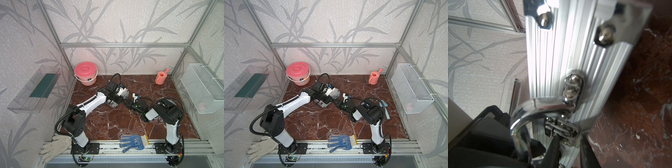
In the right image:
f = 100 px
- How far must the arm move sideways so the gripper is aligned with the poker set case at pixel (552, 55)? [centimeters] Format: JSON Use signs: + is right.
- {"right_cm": -1.1}
